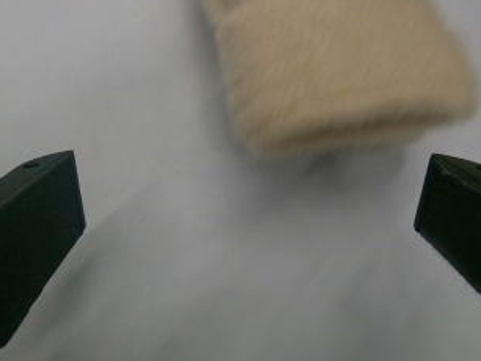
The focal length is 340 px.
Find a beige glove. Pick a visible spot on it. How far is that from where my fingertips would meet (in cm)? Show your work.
Where the fingertips would meet: pixel (258, 178), depth ≈ 11.2 cm
Beige glove: pixel (346, 71), depth ≈ 10.4 cm
Ahead = object depth - fingertip depth = 10.4 - 11.2 = -0.8 cm
Right of the fingertips ≈ 2.6 cm
Down from the fingertips ≈ -3.3 cm
Straight-line distance = √(ahead² + right² + down²) = √((-0.8)² + 2.6² + (-3.3)²) = 4.3 cm
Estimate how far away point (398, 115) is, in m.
0.10
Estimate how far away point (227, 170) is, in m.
0.13
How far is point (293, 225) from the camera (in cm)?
12.3
